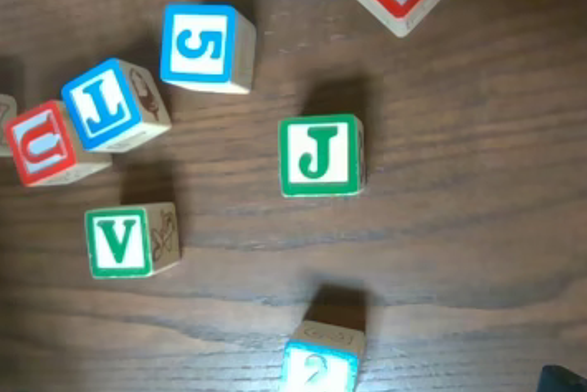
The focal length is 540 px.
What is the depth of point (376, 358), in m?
0.24
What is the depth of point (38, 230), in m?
0.27
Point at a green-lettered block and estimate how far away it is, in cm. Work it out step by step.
Location: (323, 166)
Opposite edges: (279, 158), (362, 154)
Apparent size = √((362 − 279)² + (158 − 154)²) = 83 px
True size ≈ 3.1 cm
Depth = focal length × true size / apparent size = 540 × 3.1 / 83 = 20.2 cm
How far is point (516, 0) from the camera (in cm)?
20.8
